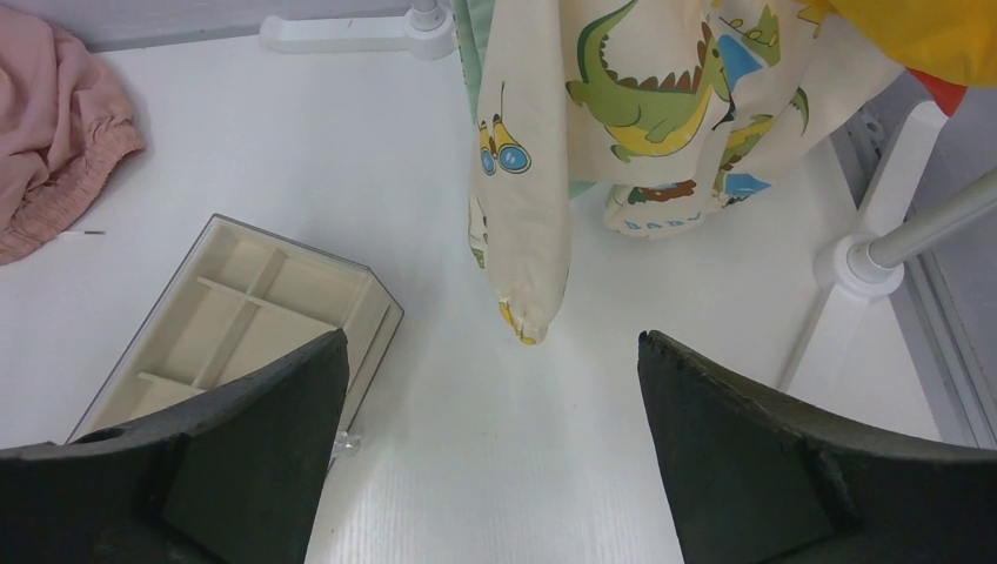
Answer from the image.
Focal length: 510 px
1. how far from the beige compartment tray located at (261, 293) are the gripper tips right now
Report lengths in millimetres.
282 mm
